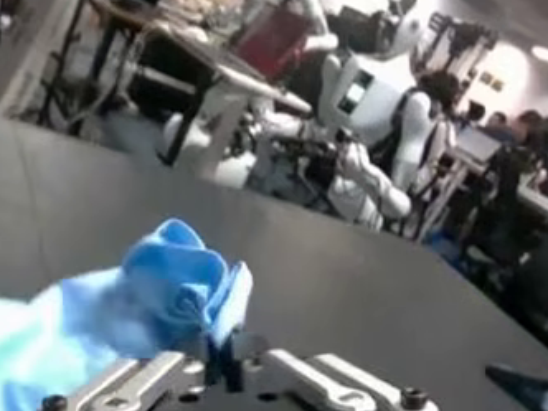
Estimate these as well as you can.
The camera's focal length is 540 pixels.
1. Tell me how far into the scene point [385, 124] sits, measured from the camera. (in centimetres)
About 202.5 centimetres
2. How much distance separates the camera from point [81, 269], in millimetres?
About 370 millimetres
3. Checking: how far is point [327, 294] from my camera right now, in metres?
About 0.549 metres
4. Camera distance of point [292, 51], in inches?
About 71.4 inches
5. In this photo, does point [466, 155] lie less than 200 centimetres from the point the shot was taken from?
No
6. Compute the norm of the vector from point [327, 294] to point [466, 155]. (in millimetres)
About 3179 millimetres
